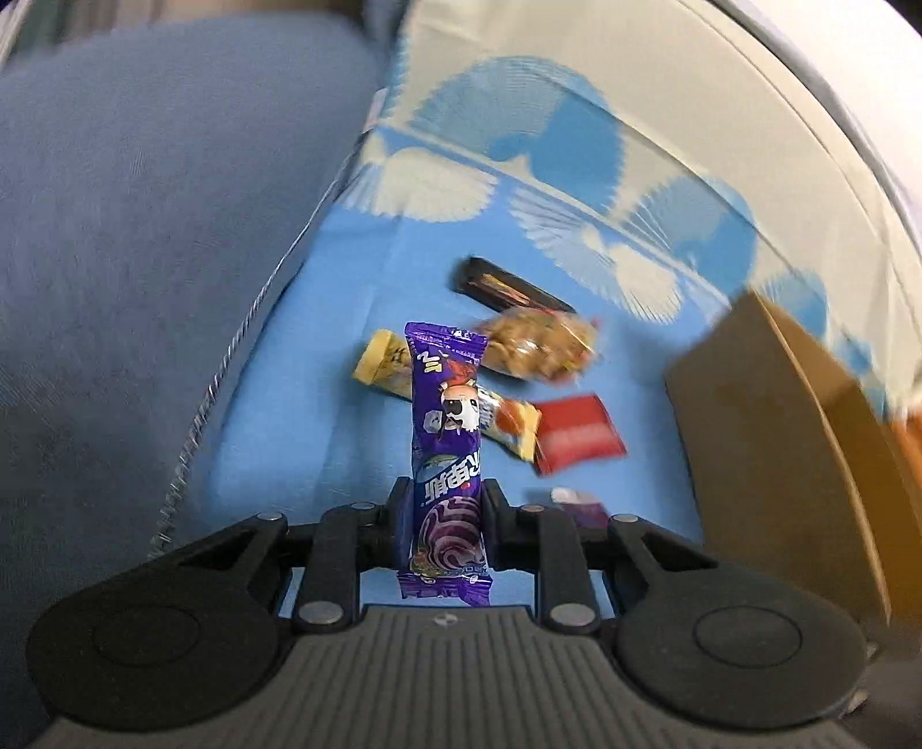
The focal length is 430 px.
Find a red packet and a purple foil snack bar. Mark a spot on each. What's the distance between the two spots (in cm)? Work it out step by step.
Red packet: pixel (574, 427), depth: about 28.2 cm
Purple foil snack bar: pixel (446, 355), depth: about 16.3 cm
Gap in the image plane: about 9.6 cm
Depth gap = 28.2 - 16.3 = 11.9 cm
Total distance = sqrt(gap in the image plane^2 + depth gap^2) = sqrt(9.6^2 + 11.9^2) = 15.3 cm
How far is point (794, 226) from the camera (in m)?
0.501
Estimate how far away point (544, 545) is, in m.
0.083
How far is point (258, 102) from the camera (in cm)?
15.7
